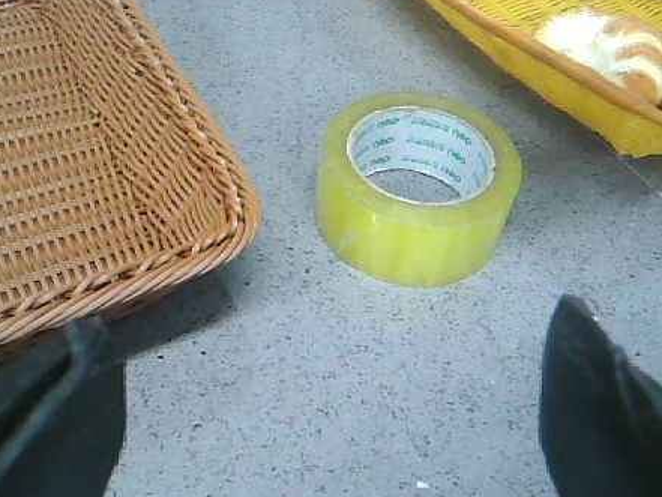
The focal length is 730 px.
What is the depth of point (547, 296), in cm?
40.1
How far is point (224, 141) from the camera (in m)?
0.359
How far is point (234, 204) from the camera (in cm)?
33.0
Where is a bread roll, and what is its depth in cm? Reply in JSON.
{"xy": [619, 45], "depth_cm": 47.9}
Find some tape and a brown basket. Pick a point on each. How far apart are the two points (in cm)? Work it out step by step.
Tape: pixel (406, 240), depth ≈ 37.2 cm
Brown basket: pixel (56, 179), depth ≈ 40.4 cm
Difference in the image plane ≈ 19.1 cm
Depth difference = 40.4 − 37.2 = 3.2 cm
Straight-line distance = √(difference in the image plane² + depth difference²) = √(19.1² + 3.2²) = 19.4 cm
